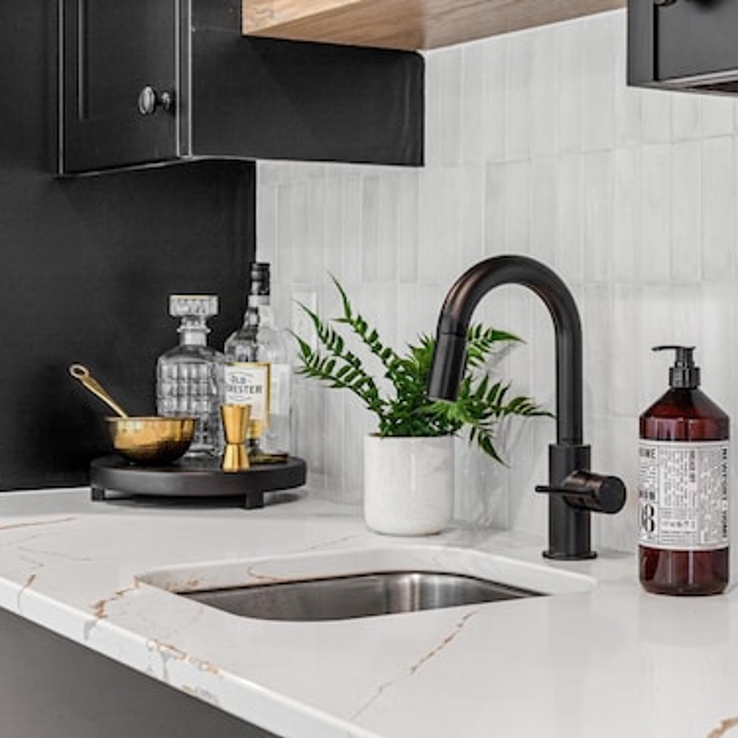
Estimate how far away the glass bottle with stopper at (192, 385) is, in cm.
260.5
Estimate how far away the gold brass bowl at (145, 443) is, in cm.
243.4
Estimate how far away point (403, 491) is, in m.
2.051
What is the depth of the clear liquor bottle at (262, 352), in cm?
253.1
